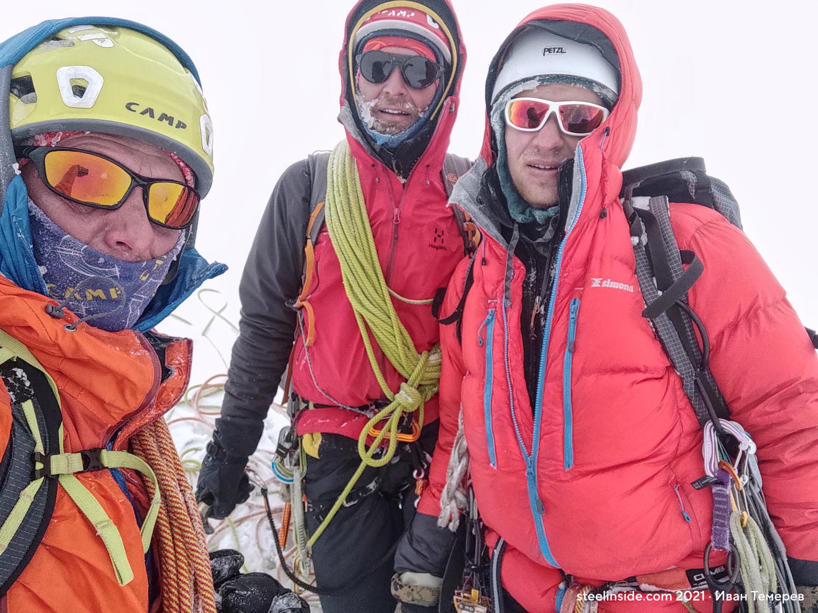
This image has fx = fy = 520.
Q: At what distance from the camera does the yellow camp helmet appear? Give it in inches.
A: 19.7 inches.
